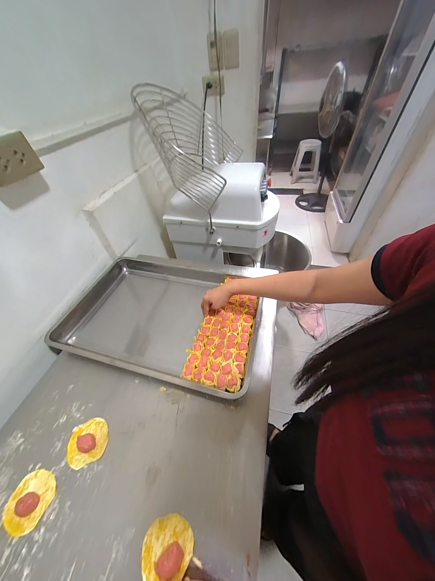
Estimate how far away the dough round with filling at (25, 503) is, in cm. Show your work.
Opposite edges: (50, 471), (8, 535)
Physical size ≈ 14.6 cm
Size in pixels = √((50 − 8)² + (535 − 471)²) = 77 px
Focal length ≈ 200 px
Depth = focal length × physical size / size in pixels = 200 × 14.6 / 77 = 37.9 cm
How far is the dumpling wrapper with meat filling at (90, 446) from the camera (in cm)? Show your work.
Opposite edges: (104, 419), (71, 469)
Physical size ≈ 13.0 cm
Size in pixels = √((104 − 71)² + (469 − 419)²) = 60 px
Depth = focal length × physical size / size in pixels = 200 × 13.0 / 60 = 43.3 cm
